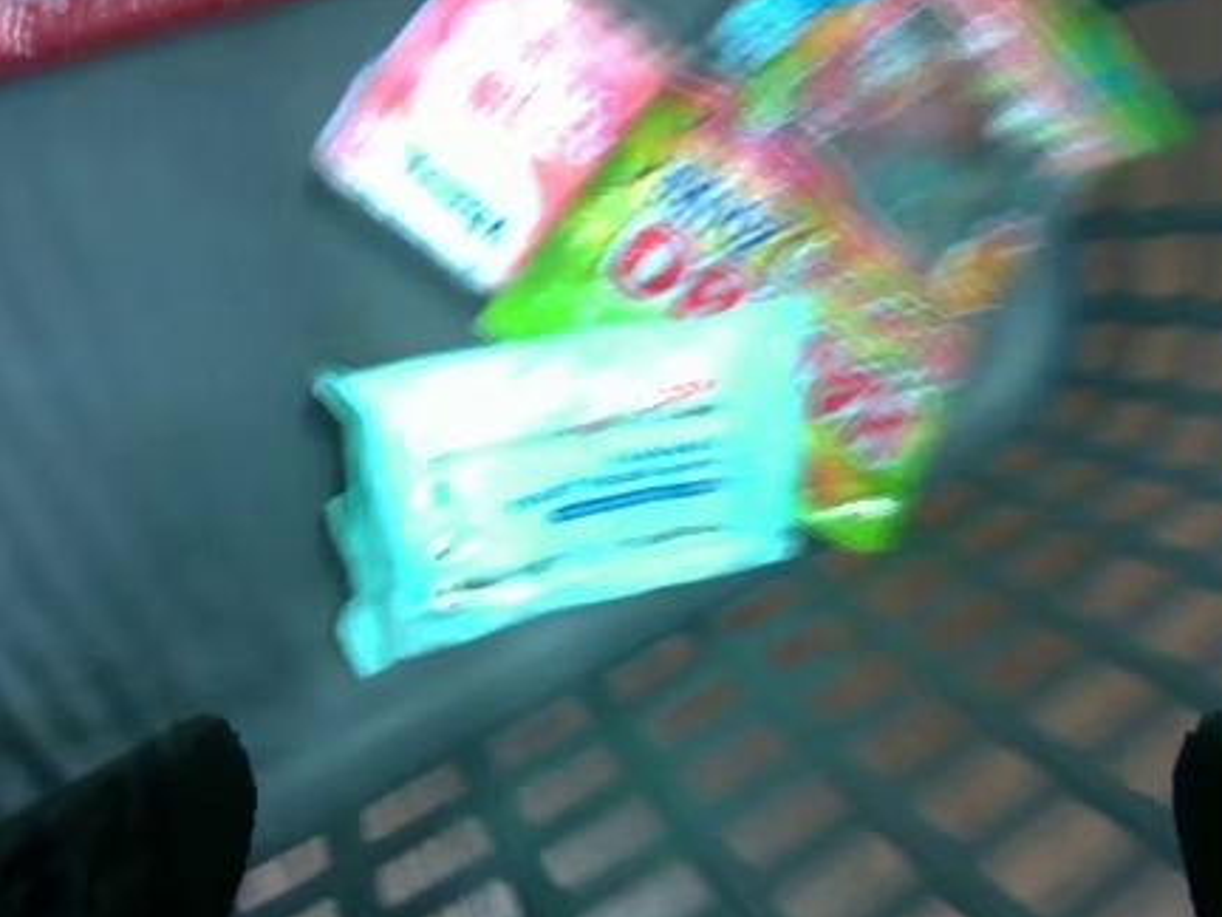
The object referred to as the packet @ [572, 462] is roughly 12.7 centimeters long.
